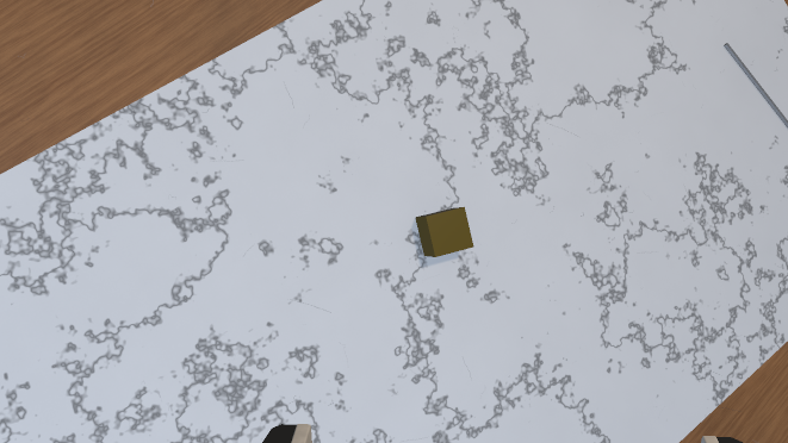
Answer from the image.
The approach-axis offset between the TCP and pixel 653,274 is 297mm.
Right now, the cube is 262mm from the gripper tips.
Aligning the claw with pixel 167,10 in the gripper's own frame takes 165mm to the left and 28mm up.
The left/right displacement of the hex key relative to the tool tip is 199mm to the right.
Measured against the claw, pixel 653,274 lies right.
